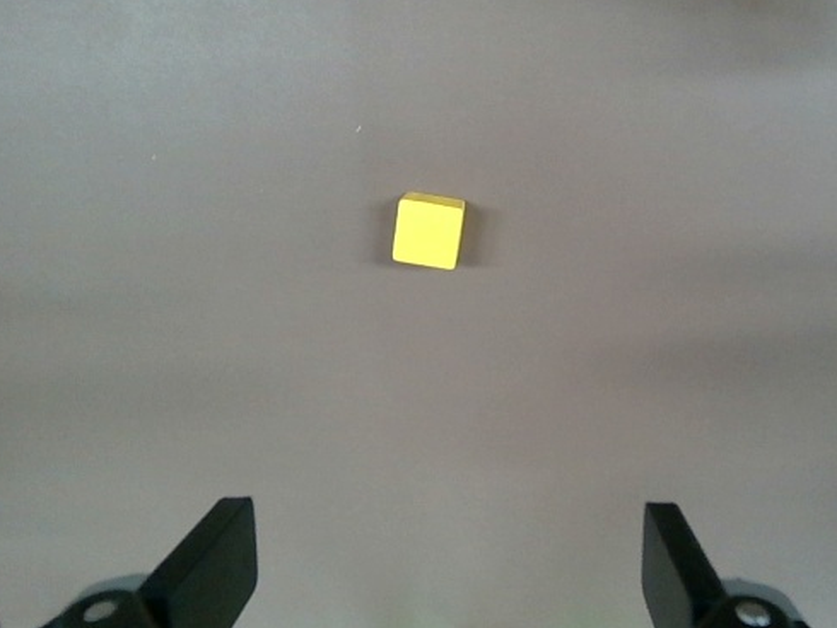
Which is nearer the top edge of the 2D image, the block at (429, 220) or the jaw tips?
the block at (429, 220)
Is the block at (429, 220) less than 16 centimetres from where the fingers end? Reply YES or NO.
NO
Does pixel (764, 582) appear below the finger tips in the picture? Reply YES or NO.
YES
